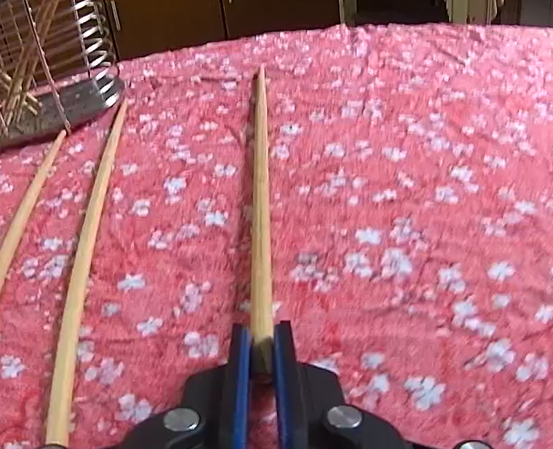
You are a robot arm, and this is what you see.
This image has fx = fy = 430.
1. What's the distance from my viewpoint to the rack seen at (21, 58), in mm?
247 millimeters
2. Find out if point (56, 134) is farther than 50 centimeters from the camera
nope
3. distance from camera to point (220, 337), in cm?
13.8 centimeters
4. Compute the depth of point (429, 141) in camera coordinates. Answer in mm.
226 millimeters
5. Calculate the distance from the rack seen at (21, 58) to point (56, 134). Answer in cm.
6.4 centimeters
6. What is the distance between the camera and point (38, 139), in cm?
27.5 centimeters
